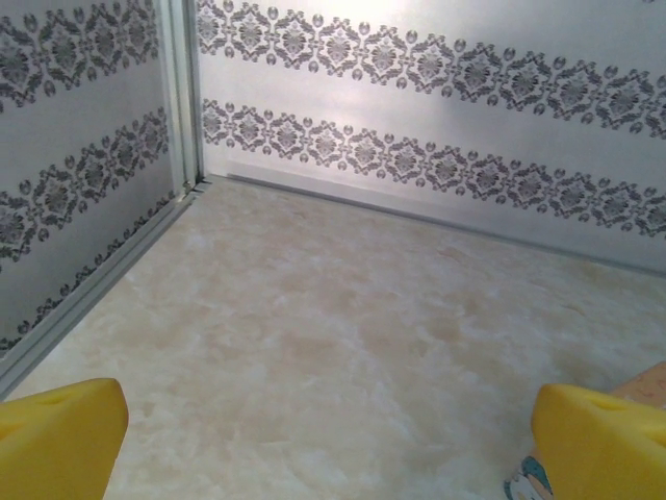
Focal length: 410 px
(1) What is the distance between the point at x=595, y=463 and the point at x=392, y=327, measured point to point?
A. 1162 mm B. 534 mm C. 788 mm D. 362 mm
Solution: D.
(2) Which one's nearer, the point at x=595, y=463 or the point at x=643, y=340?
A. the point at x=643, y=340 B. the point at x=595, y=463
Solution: B.
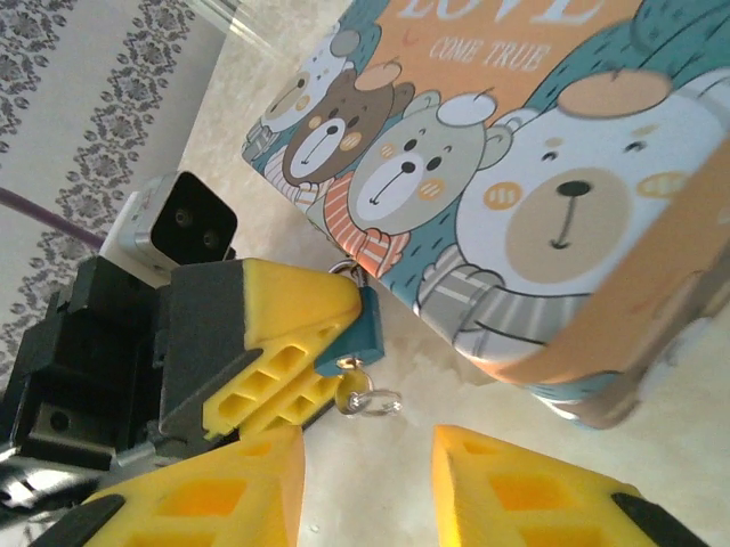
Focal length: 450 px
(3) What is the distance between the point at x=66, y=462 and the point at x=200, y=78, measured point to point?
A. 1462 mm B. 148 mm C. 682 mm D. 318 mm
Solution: C.
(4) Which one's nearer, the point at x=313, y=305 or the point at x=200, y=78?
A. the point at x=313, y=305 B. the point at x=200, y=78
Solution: A.
